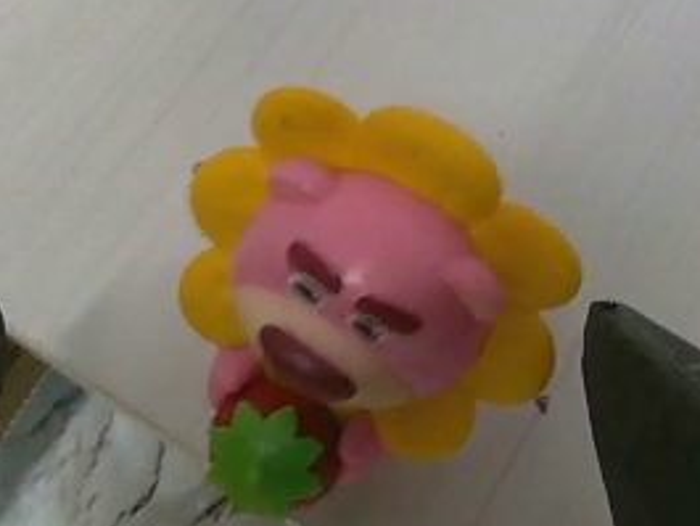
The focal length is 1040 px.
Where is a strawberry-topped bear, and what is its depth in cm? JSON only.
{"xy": [371, 286], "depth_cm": 13.2}
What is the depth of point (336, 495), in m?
0.175
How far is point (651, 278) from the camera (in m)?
0.192
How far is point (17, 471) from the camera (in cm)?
23.4
